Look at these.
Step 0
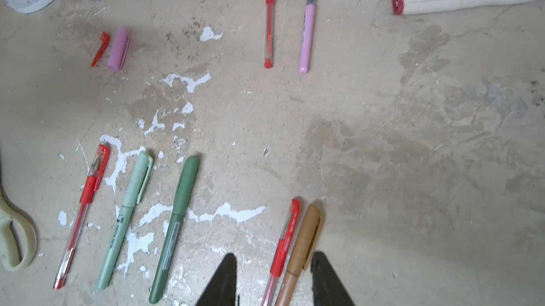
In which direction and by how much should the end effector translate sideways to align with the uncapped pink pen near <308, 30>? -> right: 0.046 meters
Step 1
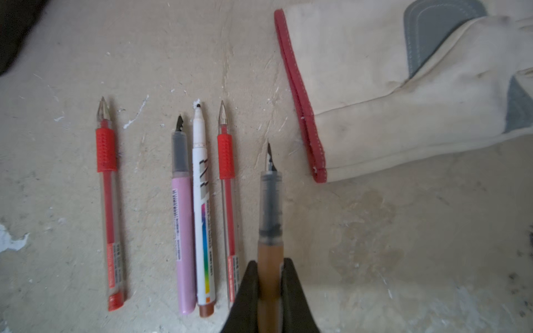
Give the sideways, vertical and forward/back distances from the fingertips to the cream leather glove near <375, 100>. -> right: 0.078 meters / up: 0.066 meters / forward: 0.074 meters
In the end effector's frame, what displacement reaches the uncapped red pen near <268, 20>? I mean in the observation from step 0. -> right: 0.001 meters / up: 0.077 meters / forward: 0.250 meters
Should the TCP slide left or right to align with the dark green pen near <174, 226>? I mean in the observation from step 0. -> left
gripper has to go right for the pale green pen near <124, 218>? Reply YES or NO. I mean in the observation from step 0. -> NO
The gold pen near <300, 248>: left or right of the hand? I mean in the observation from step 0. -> right
